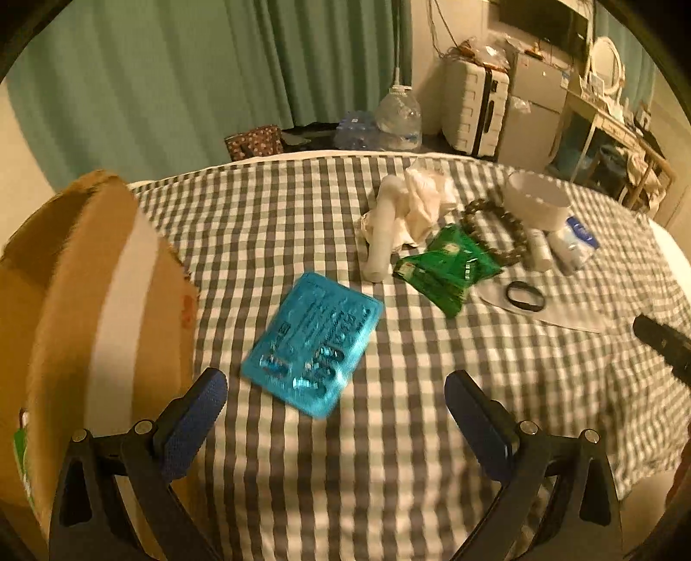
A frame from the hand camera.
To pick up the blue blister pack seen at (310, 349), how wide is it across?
0.067 m
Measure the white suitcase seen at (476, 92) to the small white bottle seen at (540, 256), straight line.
1.334 m
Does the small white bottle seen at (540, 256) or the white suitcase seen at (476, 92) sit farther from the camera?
the white suitcase
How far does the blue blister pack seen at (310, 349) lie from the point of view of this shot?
0.175 m
